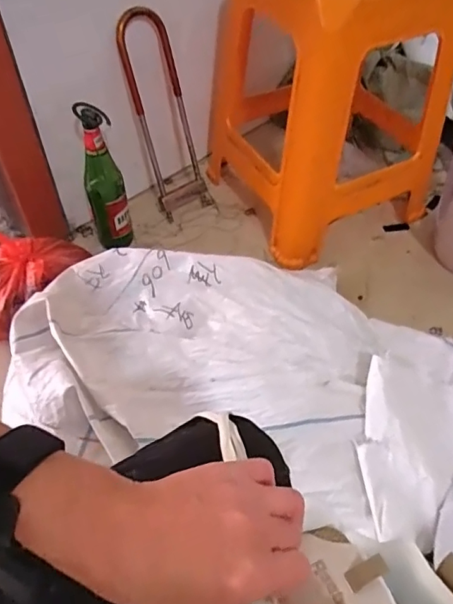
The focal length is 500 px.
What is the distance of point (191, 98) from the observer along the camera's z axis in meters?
1.46

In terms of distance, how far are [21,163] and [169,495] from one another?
3.105 feet

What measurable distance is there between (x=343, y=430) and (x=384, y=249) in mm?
436

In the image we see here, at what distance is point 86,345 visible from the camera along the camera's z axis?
27.51 inches

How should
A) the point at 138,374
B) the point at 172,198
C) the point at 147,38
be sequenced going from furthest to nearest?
the point at 172,198, the point at 147,38, the point at 138,374

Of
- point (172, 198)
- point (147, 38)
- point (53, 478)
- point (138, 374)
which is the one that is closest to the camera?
point (53, 478)

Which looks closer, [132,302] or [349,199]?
[132,302]

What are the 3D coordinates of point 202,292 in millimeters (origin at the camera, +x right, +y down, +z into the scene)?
(-38, -16, 794)

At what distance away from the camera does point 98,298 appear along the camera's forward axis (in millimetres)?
790

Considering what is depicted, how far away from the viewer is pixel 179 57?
123.2 centimetres

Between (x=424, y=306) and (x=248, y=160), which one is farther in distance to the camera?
(x=248, y=160)

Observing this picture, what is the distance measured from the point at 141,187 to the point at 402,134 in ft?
1.97

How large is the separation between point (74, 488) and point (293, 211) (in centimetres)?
75.2

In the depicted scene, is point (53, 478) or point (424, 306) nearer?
point (53, 478)

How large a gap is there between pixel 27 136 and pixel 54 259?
320 mm

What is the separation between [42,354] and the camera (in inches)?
27.06

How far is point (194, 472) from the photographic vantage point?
0.27 meters

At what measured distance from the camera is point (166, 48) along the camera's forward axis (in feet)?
3.00

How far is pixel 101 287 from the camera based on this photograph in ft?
2.62

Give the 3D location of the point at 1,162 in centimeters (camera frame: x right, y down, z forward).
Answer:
(-44.3, -27.6, 98.3)

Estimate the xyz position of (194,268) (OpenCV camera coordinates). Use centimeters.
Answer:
(-5.1, -5.3, 79.8)

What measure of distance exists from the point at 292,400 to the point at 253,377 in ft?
0.21

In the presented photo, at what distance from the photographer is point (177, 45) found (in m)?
1.18
